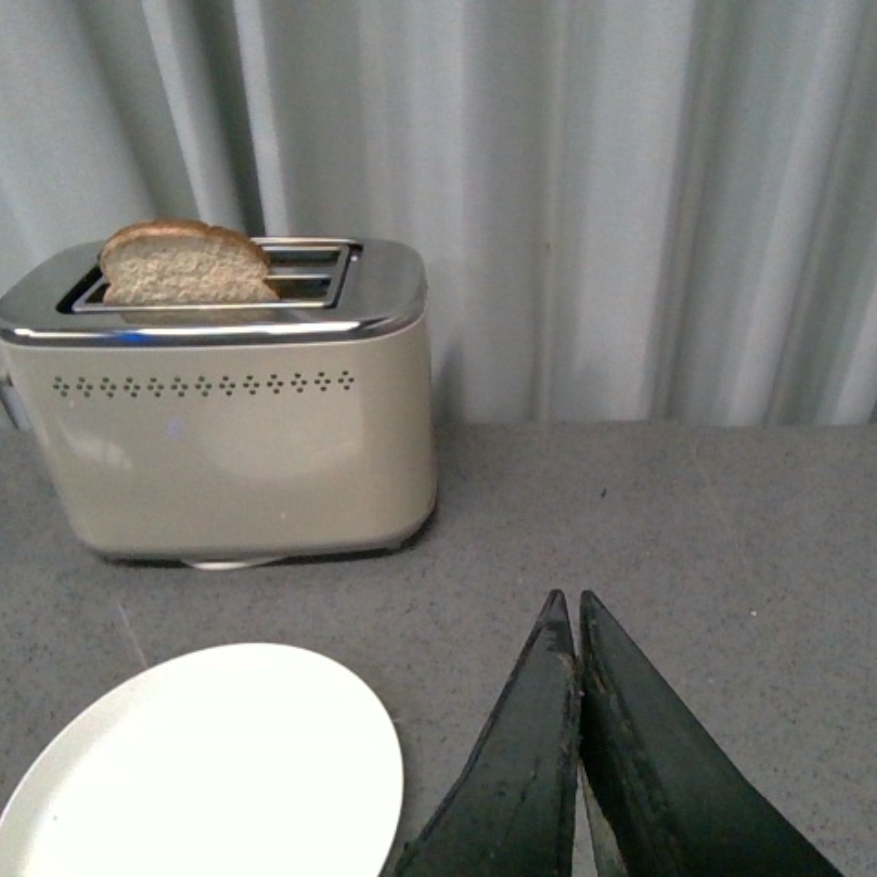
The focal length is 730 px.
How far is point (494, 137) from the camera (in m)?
0.551
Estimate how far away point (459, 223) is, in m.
0.576
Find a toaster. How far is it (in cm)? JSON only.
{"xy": [227, 430], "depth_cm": 43.3}
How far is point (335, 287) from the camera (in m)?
0.445
